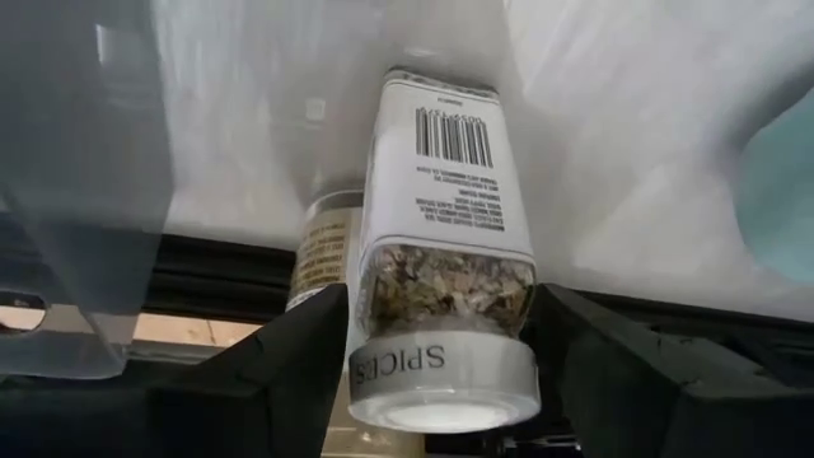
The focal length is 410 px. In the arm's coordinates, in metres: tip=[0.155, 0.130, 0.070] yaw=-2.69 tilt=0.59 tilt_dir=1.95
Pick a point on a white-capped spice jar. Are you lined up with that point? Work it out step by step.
White-capped spice jar: at (443, 275)
Where the gripper would land: (448, 305)
Error right in the image ≈ -0.003 m
Error up in the image ≈ 0.021 m
Image right, in the arm's axes = (cos(yaw), sin(yaw)) = (cos(-2.69), sin(-2.69)) = (-0.900, -0.436)
Image up, in the arm's axes = (-sin(yaw), cos(yaw)) = (0.436, -0.900)
Move = error right · image right + error up · image up = -0.003 · (-0.900, -0.436) + 0.021 · (0.436, -0.900) = (0.012, -0.018) m
Goal = tip + move = (0.155, 0.130) + (0.012, -0.018) = (0.167, 0.112) m
Distance to move = √(0.012² + (-0.018)²) = 0.022 m
Lined up (within 0.02 m)? 0.022 ≥ 0.02, so no
